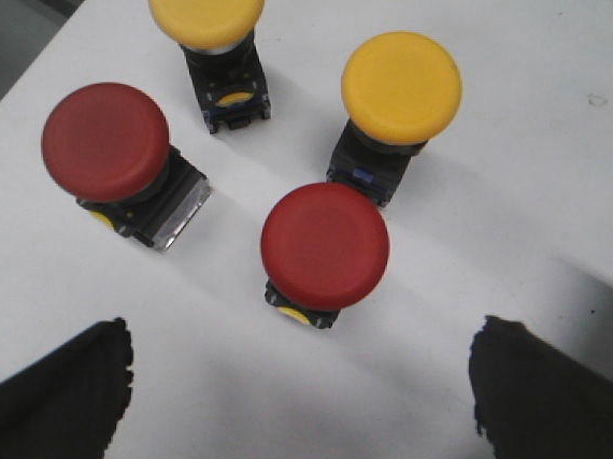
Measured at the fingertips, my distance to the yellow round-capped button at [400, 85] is 9.8 centimeters.
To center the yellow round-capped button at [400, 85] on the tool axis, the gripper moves 3.1 centimeters right and 5.8 centimeters up.
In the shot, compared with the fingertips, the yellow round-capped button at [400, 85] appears higher.
